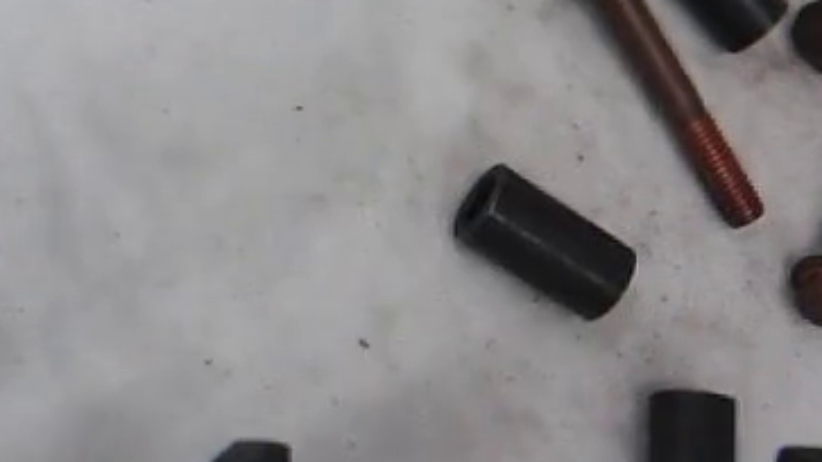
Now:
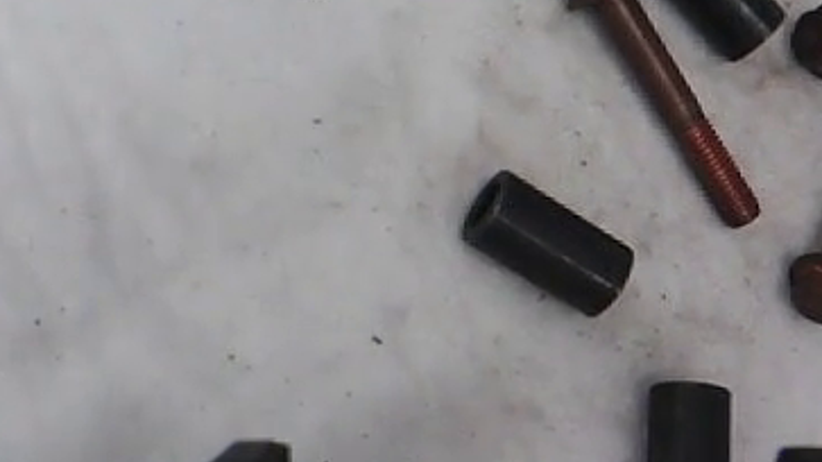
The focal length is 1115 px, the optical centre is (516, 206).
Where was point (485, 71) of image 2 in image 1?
[477, 58]
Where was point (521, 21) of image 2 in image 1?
[513, 6]
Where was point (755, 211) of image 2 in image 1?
[758, 211]
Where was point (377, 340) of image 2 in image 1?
[363, 344]
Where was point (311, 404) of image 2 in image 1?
[292, 412]
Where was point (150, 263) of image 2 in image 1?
[117, 259]
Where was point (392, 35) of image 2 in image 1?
[379, 17]
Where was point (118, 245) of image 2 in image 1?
[82, 239]
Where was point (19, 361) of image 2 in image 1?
out of view
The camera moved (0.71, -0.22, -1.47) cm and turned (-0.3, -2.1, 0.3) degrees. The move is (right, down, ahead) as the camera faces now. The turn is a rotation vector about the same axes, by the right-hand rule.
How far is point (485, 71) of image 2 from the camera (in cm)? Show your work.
In image 1: (477, 58)
Lens distortion: small
Without the rotation = (477, 58) rotated by (0.3, 2.1, -0.3) degrees = (517, 52)
Parallax in x = 517 - 485 = 32 px
Pixels from centre = 517 - 516 = 1 px
Depth = (focal length * move right - pixels from centre * move ahead) / parallax = (1115 * 0.71 - 1 * (-1.47)) / 32 = (791.65 - (-1.47)) / 32 = 793.12 / 32 = 24.8 cm
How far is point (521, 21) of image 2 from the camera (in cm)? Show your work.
In image 1: (513, 6)
Lens distortion: small
Without the rotation = (513, 6) rotated by (0.3, 2.1, -0.3) degrees = (553, 0)
Parallax in x = 553 - 521 = 32 px
Pixels from centre = 553 - 516 = 37 px
Depth = (focal length * move right - pixels from centre * move ahead) / parallax = (1115 * 0.71 - 37 * (-1.47)) / 32 = (791.65 - (-54.39)) / 32 = 846.04 / 32 = 26.4 cm
